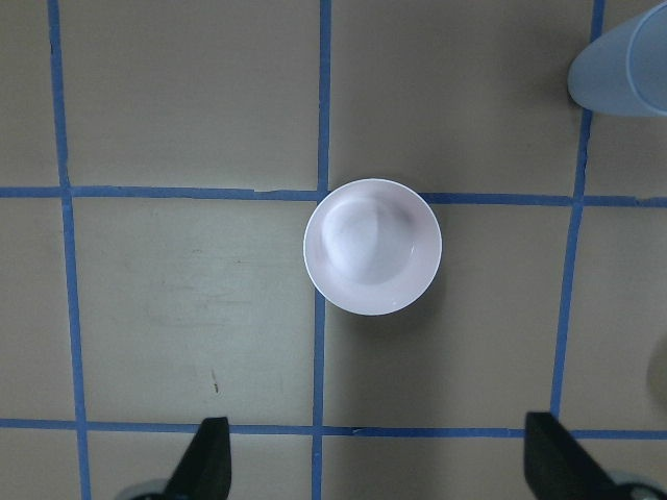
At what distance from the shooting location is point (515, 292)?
1.531 feet

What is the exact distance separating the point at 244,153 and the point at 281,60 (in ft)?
0.286

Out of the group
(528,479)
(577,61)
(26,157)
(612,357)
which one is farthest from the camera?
(612,357)

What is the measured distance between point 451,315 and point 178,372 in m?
0.274

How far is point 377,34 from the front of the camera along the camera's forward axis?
0.420 m

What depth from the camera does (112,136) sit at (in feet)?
1.434

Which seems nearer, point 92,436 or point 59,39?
point 59,39

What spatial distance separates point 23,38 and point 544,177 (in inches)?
18.75

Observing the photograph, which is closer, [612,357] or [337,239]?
[337,239]

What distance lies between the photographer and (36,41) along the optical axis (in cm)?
42.0

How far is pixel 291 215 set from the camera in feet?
1.482

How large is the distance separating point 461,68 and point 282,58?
0.156m

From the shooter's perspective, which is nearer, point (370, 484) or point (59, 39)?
point (59, 39)

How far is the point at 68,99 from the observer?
1.412 ft

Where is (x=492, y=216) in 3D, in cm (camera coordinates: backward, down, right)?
(-45.2, -3.1, 13.9)

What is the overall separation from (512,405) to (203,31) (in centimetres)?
45.6

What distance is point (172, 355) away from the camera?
18.84 inches

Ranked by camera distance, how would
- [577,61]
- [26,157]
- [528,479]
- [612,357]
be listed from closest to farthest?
[528,479]
[577,61]
[26,157]
[612,357]

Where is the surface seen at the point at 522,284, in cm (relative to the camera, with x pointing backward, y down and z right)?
(-46.5, 3.4, 17.2)

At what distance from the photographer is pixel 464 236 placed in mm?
456

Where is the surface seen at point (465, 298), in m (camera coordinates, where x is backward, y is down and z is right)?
(-0.468, 0.047, 0.118)

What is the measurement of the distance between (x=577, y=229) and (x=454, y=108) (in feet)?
0.531

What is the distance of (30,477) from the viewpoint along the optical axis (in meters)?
0.505
